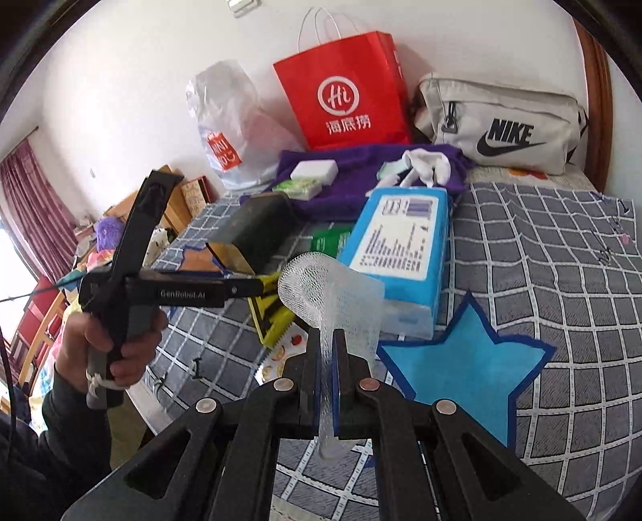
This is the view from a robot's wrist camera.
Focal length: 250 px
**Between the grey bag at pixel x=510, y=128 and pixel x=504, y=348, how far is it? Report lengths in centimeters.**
37.6 centimetres

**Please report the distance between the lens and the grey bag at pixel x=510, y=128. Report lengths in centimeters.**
28.2 centimetres

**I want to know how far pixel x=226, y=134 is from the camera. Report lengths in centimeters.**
44.4 centimetres

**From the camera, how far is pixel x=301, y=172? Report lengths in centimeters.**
44.9 centimetres

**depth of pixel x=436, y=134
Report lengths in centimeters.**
38.9 centimetres

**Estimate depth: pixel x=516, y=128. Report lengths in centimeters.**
27.5 centimetres

